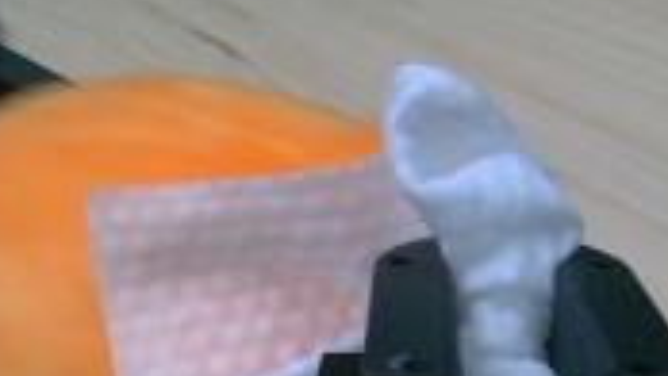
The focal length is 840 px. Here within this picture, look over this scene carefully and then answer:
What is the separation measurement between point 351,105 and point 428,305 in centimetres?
25.8

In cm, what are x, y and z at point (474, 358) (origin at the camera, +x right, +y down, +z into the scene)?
(1.5, 1.9, 8.9)

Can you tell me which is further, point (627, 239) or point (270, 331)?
point (627, 239)

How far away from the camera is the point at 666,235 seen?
25.0 centimetres

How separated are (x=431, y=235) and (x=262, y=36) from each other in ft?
0.977

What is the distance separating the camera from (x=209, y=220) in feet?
0.363

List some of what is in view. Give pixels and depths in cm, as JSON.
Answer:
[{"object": "wipe", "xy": [501, 262], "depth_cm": 10.0}]

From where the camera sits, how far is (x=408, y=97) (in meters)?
0.121

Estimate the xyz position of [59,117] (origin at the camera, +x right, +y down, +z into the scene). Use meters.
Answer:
(-0.045, -0.012, 0.144)

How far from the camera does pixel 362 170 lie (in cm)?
11.9

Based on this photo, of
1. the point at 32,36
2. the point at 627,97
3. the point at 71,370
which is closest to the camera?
the point at 71,370

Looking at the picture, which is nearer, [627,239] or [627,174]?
[627,239]

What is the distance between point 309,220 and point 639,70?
9.73 inches

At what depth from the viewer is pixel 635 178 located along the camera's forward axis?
0.273 m

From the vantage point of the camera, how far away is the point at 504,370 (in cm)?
8.7

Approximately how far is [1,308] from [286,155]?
45 millimetres

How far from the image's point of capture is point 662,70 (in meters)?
0.320

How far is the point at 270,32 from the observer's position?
40.1cm
